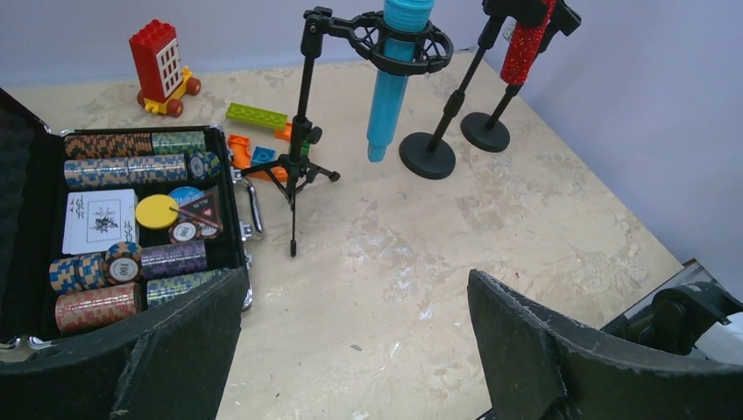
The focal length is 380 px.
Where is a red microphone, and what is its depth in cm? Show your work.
Pixel: (527, 35)
Endpoints: (513, 35), (539, 44)
Apparent size = √((539 − 513)² + (44 − 35)²) = 28 px
Actual size ≈ 3.9 cm
Depth = focal length × actual size ÷ apparent size = 380 × 3.9 ÷ 28 = 52.9 cm
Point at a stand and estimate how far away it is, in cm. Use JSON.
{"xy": [300, 166], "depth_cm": 49.9}
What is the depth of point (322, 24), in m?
0.35
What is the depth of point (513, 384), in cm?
9.9
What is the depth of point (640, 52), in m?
0.72
